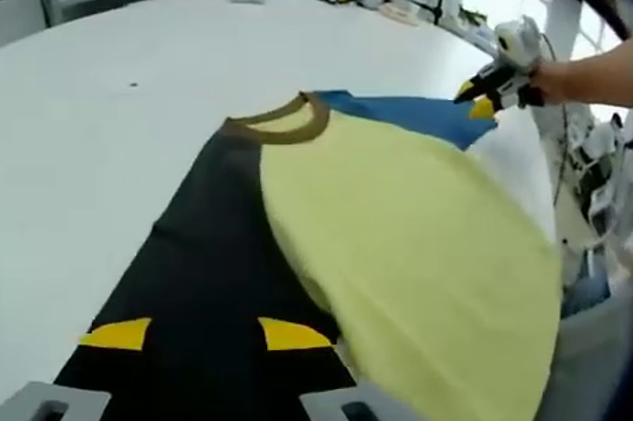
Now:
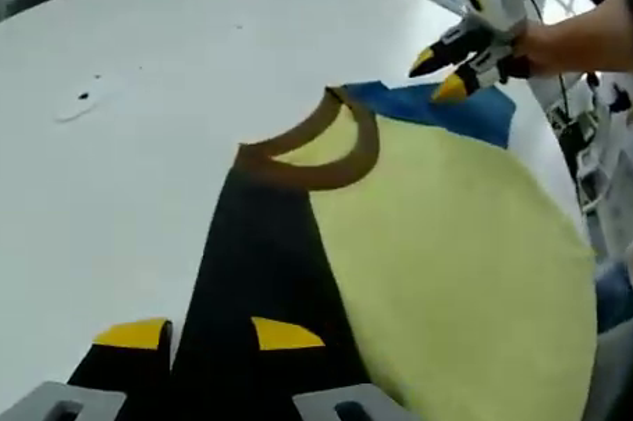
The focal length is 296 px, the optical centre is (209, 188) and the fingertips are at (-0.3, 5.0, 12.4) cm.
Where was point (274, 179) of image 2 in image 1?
[242, 136]
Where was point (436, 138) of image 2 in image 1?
[387, 131]
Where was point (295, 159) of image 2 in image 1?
[263, 127]
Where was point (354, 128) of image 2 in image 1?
[310, 114]
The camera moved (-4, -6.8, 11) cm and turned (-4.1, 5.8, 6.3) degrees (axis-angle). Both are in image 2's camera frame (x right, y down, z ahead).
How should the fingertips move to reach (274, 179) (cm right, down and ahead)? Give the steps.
Same point in image 1: (242, 136)
Lens distortion: small
With the camera's turn undone = (242, 136) rotated by (4.1, -5.8, -6.3) degrees = (205, 112)
Disparity in x = 205 − 274 = -69 px
Pixels from centre = 205 − 209 = -4 px
Depth = (focal length × move right − pixels from centre × move ahead) / disparity = (296 × (-4) − (-4) × 11) / (-69) = (-1184 − (-44)) / (-69) = -1140 / (-69) = 16.5 cm
Right of the camera = (x − centre x) × depth / focal length = (274 − 209) × 16.5 / 296 = 3.6 cm
Down from the camera = (y − centre y) × depth / focal length = (179 − 188) × 16.5 / 296 = -0.5 cm
From the fingertips = (right, down, depth) − fingertips = (3.6, -0.5, 16.5) − (-0.3, 5.0, 12.4) = (3.9, -5.5, 4.1) cm
Is that point where the fingertips would close? no
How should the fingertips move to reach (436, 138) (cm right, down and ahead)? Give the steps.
Same point in image 1: (387, 131)
Lens distortion: too large to triangulate
Depth ≈ 20.9 cm
Right of the camera ≈ 20.7 cm
Down from the camera ≈ -4.6 cm
From the fingertips = (right, down, depth) − fingertips = (20.7, -4.6, 20.9) − (-0.3, 5.0, 12.4) = (21.0, -9.6, 8.5) cm
Is that point where the fingertips would close? no
